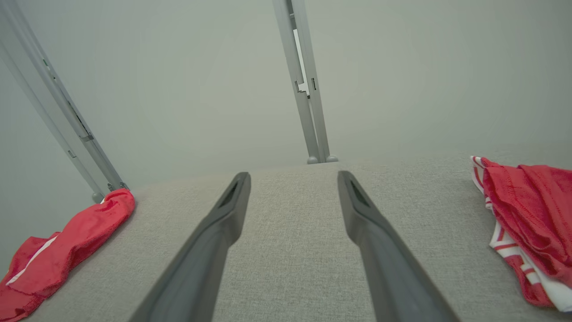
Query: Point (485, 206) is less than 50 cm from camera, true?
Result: Yep
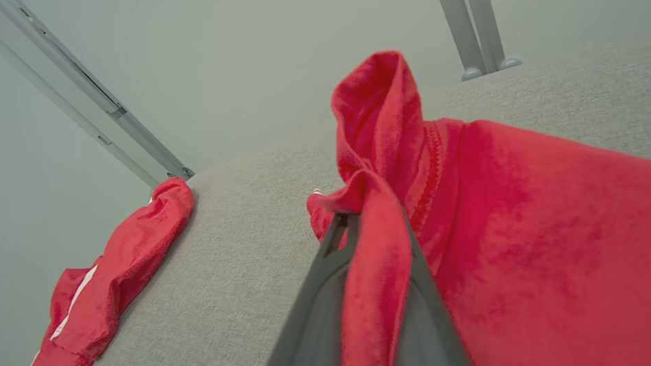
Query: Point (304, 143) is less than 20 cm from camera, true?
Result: Nope
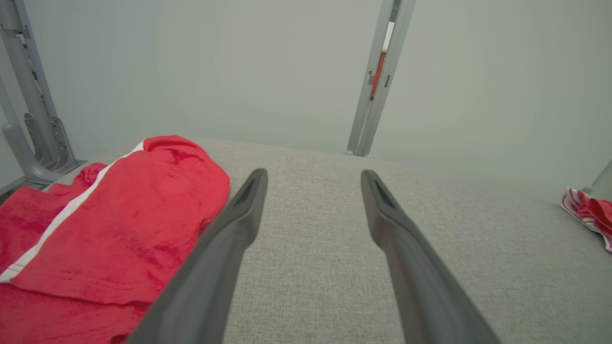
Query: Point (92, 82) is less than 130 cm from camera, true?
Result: Yep
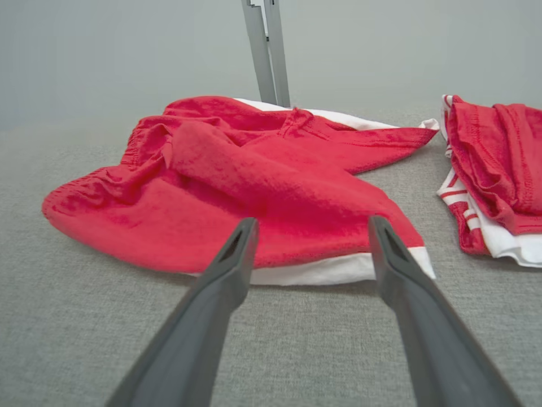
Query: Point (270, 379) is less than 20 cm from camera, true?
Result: Yep
